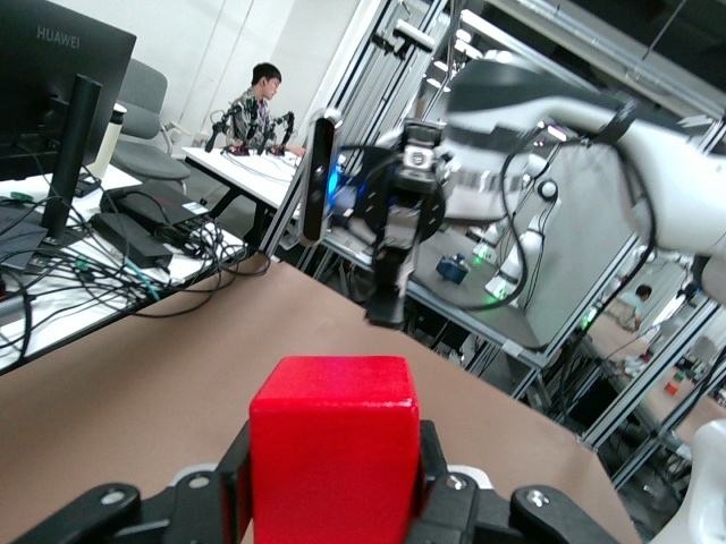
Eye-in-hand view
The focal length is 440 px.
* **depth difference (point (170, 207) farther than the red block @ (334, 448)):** 1065 millimeters
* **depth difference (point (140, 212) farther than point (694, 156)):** 671 millimeters
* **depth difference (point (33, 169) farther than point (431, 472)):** 728 millimeters
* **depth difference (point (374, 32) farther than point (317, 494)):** 1088 millimeters
